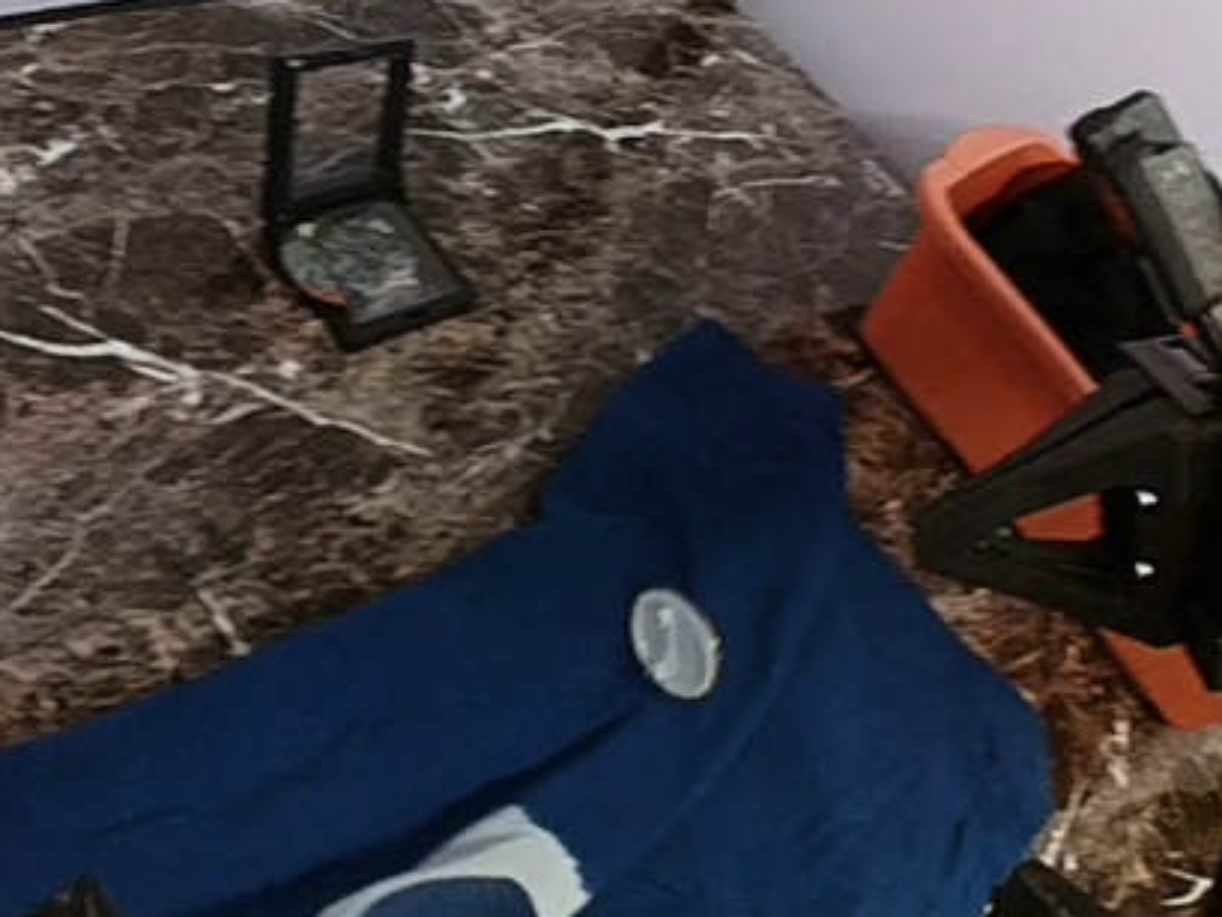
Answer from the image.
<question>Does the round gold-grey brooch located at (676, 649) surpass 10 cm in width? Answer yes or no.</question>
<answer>No.</answer>
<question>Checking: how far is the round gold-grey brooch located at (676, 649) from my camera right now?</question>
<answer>Roughly 36.1 cm.</answer>
